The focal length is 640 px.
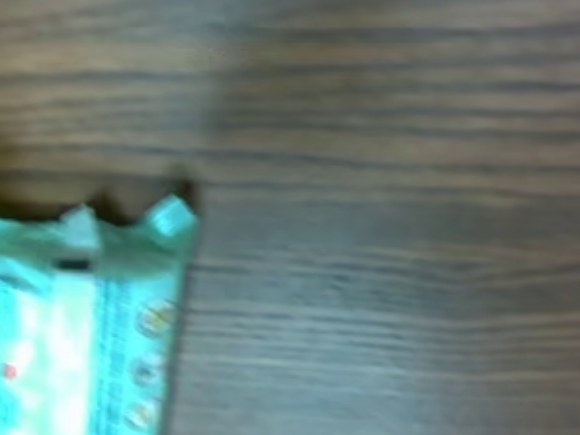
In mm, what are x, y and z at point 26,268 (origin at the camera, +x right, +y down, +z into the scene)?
(-73, 14, 166)

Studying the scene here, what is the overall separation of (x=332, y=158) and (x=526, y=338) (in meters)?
0.08

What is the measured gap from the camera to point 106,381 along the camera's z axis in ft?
0.59

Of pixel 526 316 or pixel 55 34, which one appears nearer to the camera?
pixel 55 34

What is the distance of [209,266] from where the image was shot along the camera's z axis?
20.3 centimetres

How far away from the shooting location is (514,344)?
21.0cm

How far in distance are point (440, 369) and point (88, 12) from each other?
154 millimetres

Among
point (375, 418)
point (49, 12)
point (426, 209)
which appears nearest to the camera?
point (49, 12)

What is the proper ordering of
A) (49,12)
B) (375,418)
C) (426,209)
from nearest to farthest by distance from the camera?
(49,12) < (426,209) < (375,418)

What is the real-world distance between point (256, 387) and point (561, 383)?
0.10 metres

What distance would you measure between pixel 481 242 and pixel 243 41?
9.0 cm

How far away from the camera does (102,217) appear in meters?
0.20

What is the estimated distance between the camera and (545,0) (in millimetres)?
174

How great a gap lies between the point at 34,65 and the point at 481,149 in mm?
129

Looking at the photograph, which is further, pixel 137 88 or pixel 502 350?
pixel 502 350

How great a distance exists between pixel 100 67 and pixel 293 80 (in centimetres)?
5.6

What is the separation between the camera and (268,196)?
0.19 m

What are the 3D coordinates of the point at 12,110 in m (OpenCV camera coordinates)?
(-0.085, -0.034, 0.185)

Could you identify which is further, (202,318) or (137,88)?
(202,318)

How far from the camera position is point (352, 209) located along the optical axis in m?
0.20

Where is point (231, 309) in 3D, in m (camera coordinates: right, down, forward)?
(-0.020, 0.030, 0.209)

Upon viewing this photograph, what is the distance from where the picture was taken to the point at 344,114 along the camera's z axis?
0.605ft

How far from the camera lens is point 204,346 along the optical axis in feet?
0.71
